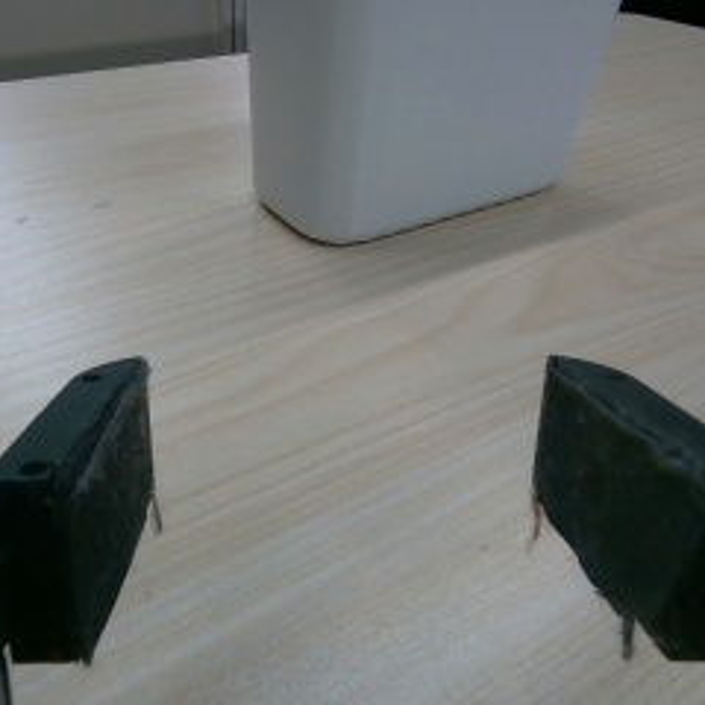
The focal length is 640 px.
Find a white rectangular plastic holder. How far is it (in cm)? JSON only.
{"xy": [421, 95], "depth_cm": 22.3}
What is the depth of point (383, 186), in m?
0.239
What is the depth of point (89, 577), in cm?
7.4
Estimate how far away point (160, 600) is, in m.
0.133
